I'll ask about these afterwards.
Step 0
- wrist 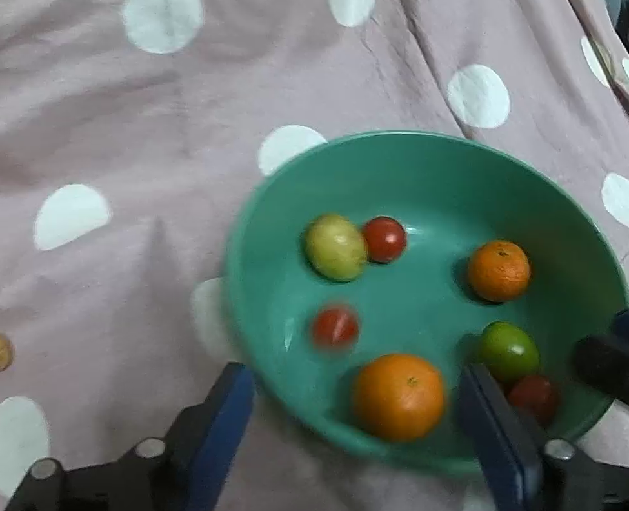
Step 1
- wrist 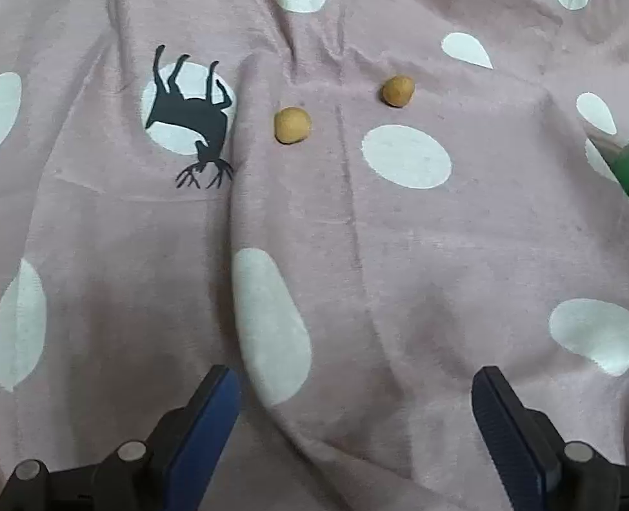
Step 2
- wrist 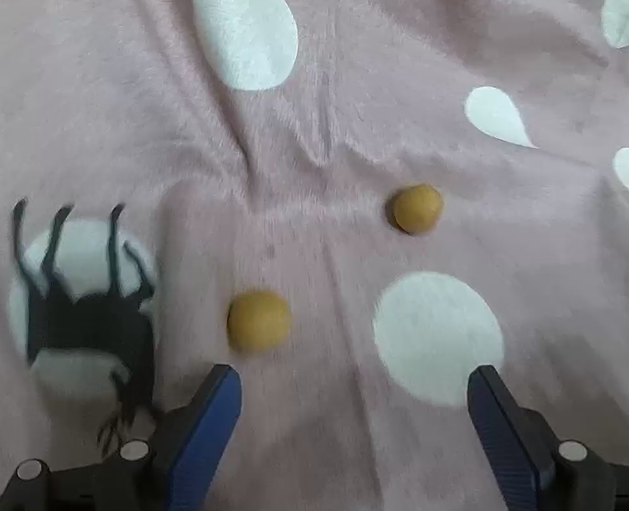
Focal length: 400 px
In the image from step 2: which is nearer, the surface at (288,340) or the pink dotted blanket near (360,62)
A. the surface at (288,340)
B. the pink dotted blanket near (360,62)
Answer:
A
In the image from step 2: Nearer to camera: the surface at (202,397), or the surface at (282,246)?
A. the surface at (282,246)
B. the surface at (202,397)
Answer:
B
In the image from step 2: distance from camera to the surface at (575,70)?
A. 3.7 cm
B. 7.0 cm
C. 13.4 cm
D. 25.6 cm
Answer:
D
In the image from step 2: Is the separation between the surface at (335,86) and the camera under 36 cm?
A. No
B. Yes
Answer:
B
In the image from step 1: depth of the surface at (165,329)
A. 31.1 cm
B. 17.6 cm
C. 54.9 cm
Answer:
B
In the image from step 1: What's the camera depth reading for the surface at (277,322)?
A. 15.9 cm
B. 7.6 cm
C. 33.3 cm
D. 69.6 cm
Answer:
A
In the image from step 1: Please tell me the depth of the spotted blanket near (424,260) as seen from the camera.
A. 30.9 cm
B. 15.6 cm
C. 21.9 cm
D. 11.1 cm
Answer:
C
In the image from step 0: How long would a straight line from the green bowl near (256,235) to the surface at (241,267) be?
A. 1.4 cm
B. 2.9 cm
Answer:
B
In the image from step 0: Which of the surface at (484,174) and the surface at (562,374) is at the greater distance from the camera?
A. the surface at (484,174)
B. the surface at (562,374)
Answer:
A
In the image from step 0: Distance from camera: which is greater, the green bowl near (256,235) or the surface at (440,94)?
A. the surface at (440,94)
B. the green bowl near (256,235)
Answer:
A
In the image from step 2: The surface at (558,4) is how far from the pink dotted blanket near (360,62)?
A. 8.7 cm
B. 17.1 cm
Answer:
B
